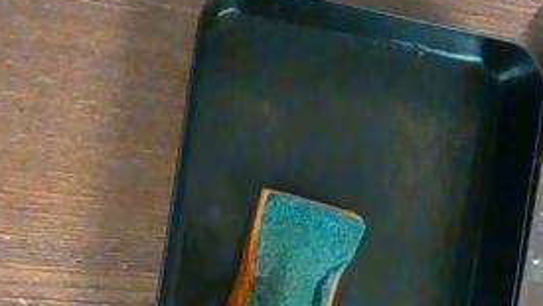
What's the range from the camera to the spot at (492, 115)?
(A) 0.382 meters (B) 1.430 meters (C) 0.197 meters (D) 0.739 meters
(A)

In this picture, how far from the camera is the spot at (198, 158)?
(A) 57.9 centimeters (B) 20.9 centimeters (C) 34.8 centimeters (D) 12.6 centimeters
(C)

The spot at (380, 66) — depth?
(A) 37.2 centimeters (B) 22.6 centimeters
(A)

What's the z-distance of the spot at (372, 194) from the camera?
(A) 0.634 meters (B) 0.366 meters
(B)

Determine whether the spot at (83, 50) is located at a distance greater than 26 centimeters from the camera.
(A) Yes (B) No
(A)

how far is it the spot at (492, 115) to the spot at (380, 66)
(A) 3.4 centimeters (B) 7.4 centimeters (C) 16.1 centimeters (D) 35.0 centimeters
(B)

